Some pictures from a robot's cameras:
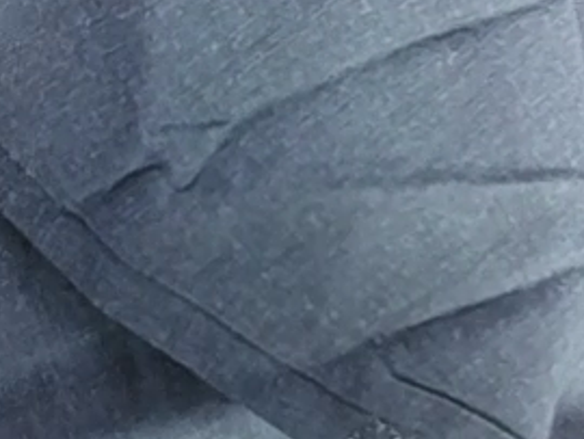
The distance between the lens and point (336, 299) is 11.9 cm.
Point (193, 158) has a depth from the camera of 10.8 cm.
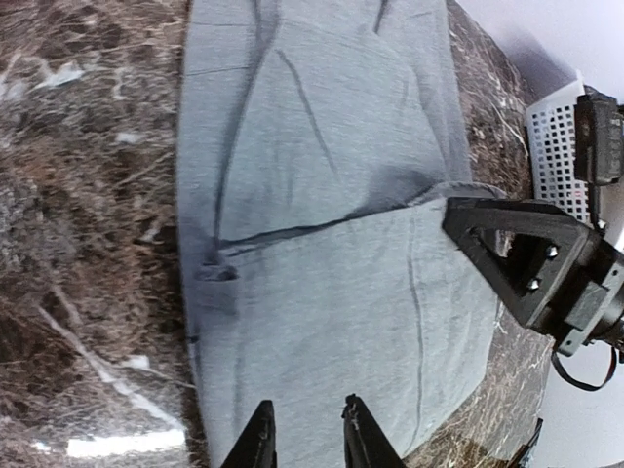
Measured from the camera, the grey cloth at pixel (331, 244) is 15.8 cm away.
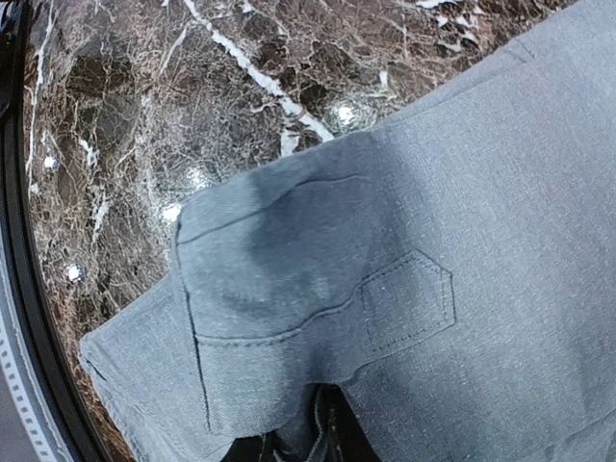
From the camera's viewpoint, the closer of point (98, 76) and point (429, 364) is point (429, 364).
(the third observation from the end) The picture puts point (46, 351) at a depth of 10.4 cm.
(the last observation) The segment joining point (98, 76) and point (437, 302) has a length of 25.1 cm.
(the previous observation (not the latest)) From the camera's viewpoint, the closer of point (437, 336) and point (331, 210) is point (331, 210).
